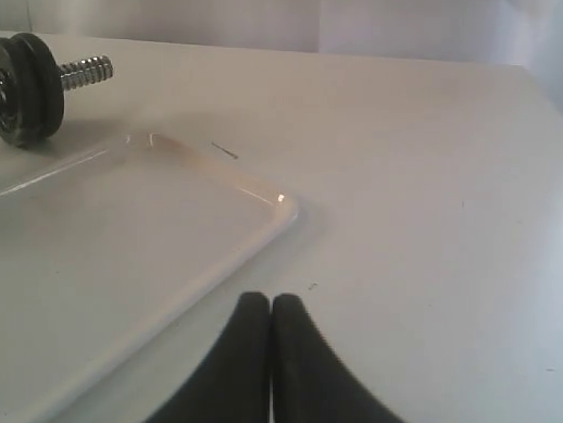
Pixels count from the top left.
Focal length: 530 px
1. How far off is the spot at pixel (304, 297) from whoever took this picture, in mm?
I'd say 370 mm.
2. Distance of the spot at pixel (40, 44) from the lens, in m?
About 0.456 m from the camera.
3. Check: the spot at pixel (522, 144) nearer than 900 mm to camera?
Yes.
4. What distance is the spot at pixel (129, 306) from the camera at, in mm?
Somewhere near 354 mm.
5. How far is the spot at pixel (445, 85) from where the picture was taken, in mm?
Around 674 mm.
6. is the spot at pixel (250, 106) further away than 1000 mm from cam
No.
